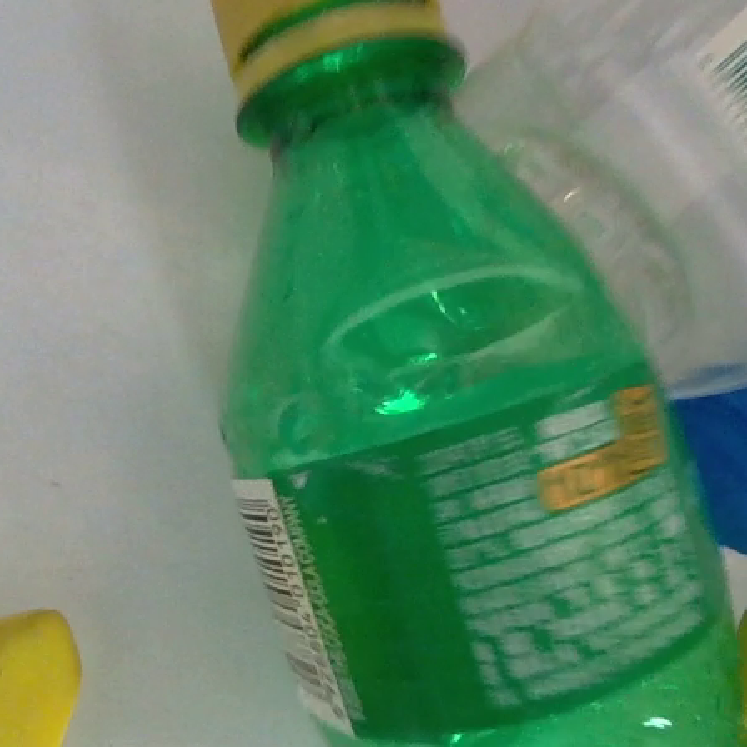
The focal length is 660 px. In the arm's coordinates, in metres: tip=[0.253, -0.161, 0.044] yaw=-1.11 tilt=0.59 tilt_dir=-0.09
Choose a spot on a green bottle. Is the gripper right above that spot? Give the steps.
Green bottle: pixel (459, 534)
Going straight down, the gripper lands at: (402, 643)
Offset right in the image: about -0.005 m, after correcting for the viewing angle (in raw pixels, the point is right of the landing spot)
Offset up in the image: about 0.021 m
Image right, in the arm's axes = (cos(yaw), sin(yaw)) = (cos(-1.11), sin(-1.11)) = (0.445, -0.896)
Image up, in the arm's axes = (-sin(yaw), cos(yaw)) = (0.896, 0.445)
Move = offset right * image right + offset up * image up = -0.005 * (0.445, -0.896) + 0.021 * (0.896, 0.445) = (0.017, 0.014) m
New position = tip + move = (0.253, -0.161) + (0.017, 0.014) = (0.270, -0.147) m
Distance to move = sqrt(0.017^2 + 0.014^2) = 0.022 m
Lined up (within 0.02 m)? 0.022 >= 0.02, so no
